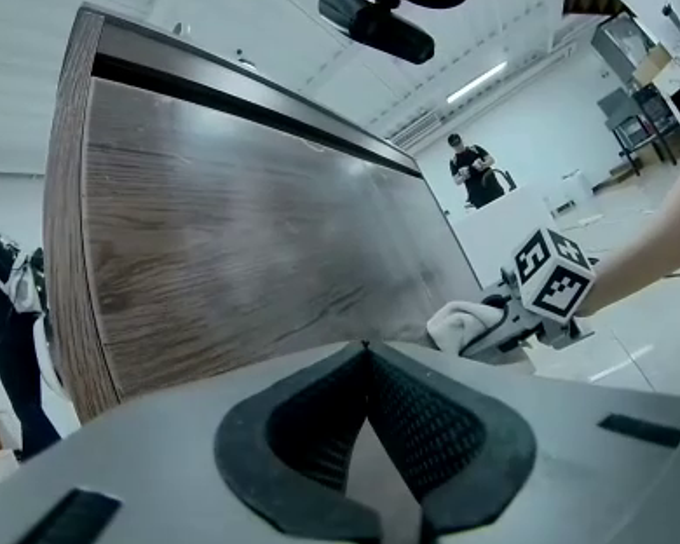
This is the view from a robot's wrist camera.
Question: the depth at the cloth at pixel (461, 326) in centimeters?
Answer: 32.3 centimetres

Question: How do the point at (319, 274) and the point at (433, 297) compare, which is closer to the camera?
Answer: the point at (319, 274)

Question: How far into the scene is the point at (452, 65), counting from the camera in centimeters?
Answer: 309.4 centimetres

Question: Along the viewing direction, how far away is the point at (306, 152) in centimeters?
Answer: 29.8 centimetres

